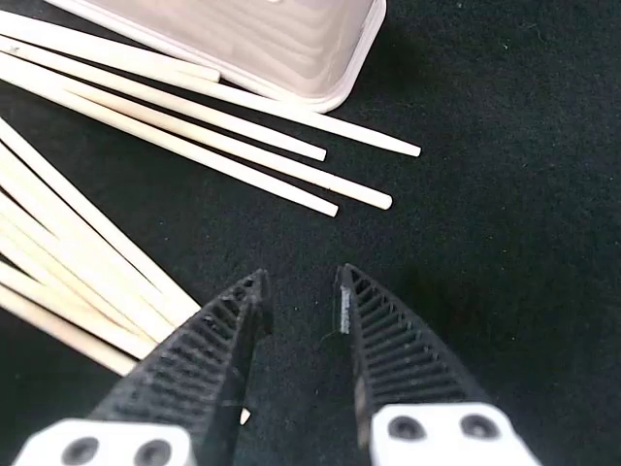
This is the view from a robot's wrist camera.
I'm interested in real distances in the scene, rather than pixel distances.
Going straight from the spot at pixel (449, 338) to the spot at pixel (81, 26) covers 0.19m.
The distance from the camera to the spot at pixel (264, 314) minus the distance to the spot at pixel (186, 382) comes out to 0.04m.
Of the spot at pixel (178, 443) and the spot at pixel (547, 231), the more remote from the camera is the spot at pixel (547, 231).
